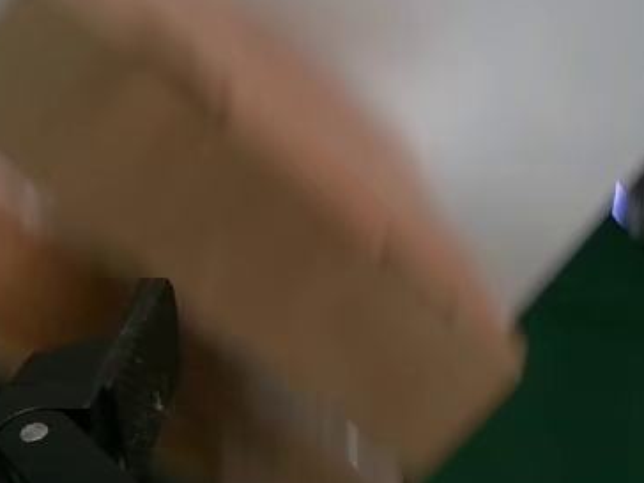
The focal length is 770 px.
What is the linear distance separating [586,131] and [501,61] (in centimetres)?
7.3

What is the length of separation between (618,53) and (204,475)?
347 millimetres

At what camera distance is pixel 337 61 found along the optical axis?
17.62 inches

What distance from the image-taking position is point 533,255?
0.503m

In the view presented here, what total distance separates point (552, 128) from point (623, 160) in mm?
54

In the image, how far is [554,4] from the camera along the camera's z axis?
0.449m

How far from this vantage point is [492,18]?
448 millimetres

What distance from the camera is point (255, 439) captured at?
334 millimetres

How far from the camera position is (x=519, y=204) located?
49.1cm

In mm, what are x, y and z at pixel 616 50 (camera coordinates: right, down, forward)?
(180, -116, 462)

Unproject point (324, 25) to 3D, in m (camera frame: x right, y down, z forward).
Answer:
(0.002, -0.122, 0.439)

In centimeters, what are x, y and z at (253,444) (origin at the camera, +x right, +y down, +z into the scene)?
(-2.9, 8.8, 33.1)

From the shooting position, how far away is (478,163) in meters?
0.481

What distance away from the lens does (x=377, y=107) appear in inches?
18.13

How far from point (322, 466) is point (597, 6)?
310mm

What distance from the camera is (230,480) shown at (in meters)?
0.307
